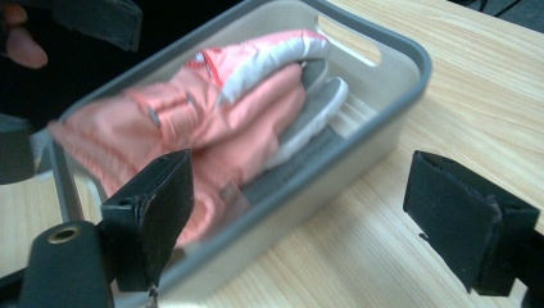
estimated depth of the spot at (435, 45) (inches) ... 12.3
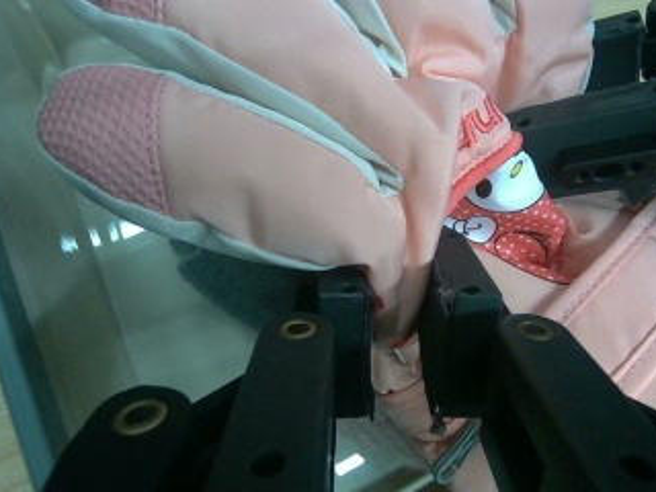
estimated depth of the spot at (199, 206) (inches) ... 2.8
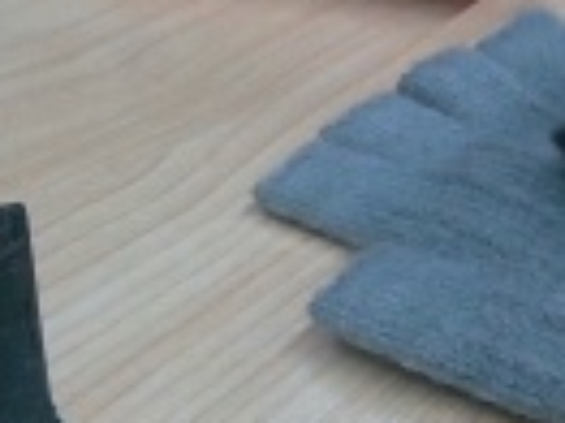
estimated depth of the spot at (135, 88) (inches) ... 10.4
